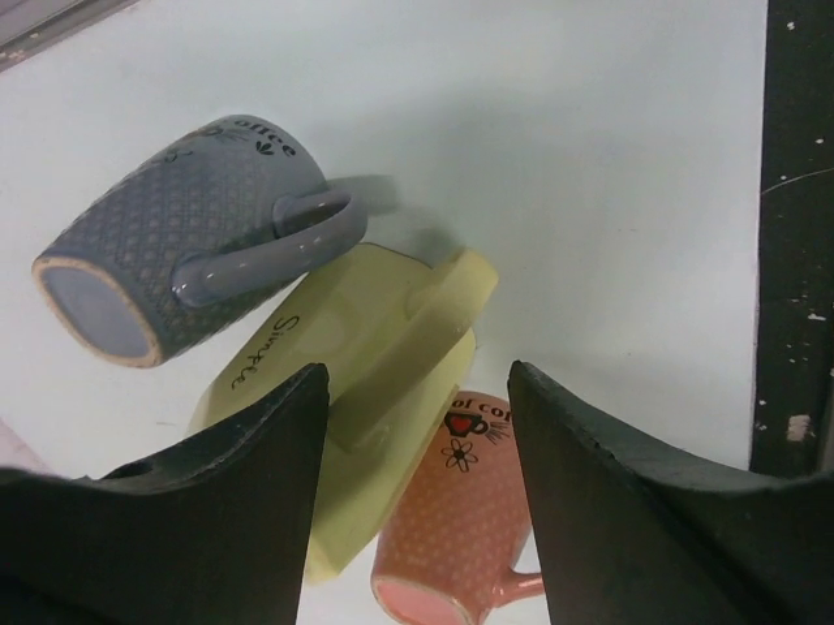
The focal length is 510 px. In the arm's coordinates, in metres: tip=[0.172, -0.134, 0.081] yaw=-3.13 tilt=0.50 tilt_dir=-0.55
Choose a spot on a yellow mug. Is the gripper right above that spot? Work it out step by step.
Yellow mug: pixel (378, 391)
Where the gripper would land: (418, 373)
Error right in the picture ≈ -0.008 m
Error up in the picture ≈ -0.001 m
Picture right, in the arm's axes = (cos(yaw), sin(yaw)) = (cos(-3.13), sin(-3.13)) = (-1.000, -0.012)
Picture up, in the arm's axes = (-sin(yaw), cos(yaw)) = (0.012, -1.000)
Move = error right * picture right + error up * picture up = -0.008 * (-1.000, -0.012) + (-0.001) * (0.012, -1.000) = (0.008, 0.001) m
Goal = tip + move = (0.172, -0.134) + (0.008, 0.001) = (0.180, -0.133) m
Distance to move = sqrt(0.008^2 + 0.001^2) = 0.008 m
Lined up (within 0.02 m)? 0.008 < 0.02, so yes
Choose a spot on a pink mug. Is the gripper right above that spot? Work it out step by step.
Pink mug: pixel (450, 520)
Where the gripper would land: (418, 373)
Error right in the picture ≈ 0.010 m
Error up in the picture ≈ -0.078 m
Picture right, in the arm's axes = (cos(yaw), sin(yaw)) = (cos(-3.13), sin(-3.13)) = (-1.000, -0.012)
Picture up, in the arm's axes = (-sin(yaw), cos(yaw)) = (0.012, -1.000)
Move = error right * picture right + error up * picture up = 0.010 * (-1.000, -0.012) + (-0.078) * (0.012, -1.000) = (-0.011, 0.078) m
Goal = tip + move = (0.172, -0.134) + (-0.011, 0.078) = (0.161, -0.056) m
Distance to move = sqrt((-0.011)^2 + 0.078^2) = 0.079 m
Lined up (within 0.02 m)? 0.079 >= 0.02, so no
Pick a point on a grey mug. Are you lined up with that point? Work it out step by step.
Grey mug: pixel (183, 222)
Where the gripper would land: (418, 373)
Error right in the picture ≈ -0.075 m
Error up in the picture ≈ 0.036 m
Picture right, in the arm's axes = (cos(yaw), sin(yaw)) = (cos(-3.13), sin(-3.13)) = (-1.000, -0.012)
Picture up, in the arm's axes = (-sin(yaw), cos(yaw)) = (0.012, -1.000)
Move = error right * picture right + error up * picture up = -0.075 * (-1.000, -0.012) + 0.036 * (0.012, -1.000) = (0.075, -0.035) m
Goal = tip + move = (0.172, -0.134) + (0.075, -0.035) = (0.247, -0.169) m
Distance to move = sqrt(0.075^2 + (-0.035)^2) = 0.083 m
Lined up (within 0.02 m)? 0.083 >= 0.02, so no
